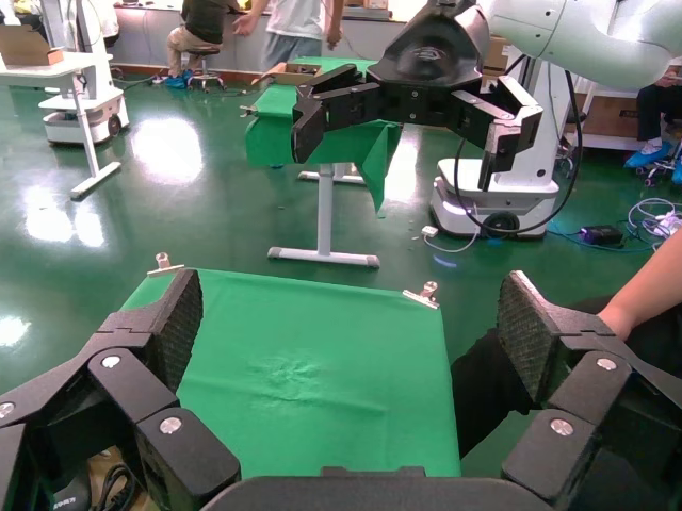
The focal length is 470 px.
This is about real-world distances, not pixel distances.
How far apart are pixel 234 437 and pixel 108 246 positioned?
6.437 ft

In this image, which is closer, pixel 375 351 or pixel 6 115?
pixel 375 351

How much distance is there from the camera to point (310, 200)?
9.163ft

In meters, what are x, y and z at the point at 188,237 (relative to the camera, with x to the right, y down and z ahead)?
(-0.794, -0.091, 2.369)

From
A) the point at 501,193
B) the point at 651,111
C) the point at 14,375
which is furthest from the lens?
the point at 651,111

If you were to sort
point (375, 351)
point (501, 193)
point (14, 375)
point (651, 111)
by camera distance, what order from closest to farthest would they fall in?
1. point (375, 351)
2. point (14, 375)
3. point (501, 193)
4. point (651, 111)

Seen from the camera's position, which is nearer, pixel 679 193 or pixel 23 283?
pixel 23 283

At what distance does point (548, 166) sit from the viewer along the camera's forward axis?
2200mm

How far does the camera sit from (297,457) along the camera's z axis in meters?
0.599

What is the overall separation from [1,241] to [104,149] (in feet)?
4.070

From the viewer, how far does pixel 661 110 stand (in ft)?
10.241

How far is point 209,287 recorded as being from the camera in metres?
0.875

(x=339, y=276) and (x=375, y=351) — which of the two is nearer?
(x=375, y=351)

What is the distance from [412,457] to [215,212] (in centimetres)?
220.4

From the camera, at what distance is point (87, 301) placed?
1908 mm

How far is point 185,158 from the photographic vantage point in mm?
3233

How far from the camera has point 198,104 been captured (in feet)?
14.127

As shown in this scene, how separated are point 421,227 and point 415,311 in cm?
175.9

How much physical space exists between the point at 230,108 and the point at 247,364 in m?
3.963

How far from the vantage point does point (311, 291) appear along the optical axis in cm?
89.0

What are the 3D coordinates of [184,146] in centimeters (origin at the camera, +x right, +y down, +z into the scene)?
(-116.5, -81.3, 340.9)

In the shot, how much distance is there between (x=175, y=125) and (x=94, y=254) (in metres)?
1.931

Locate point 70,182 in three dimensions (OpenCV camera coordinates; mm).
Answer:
(-1691, -457, 2819)
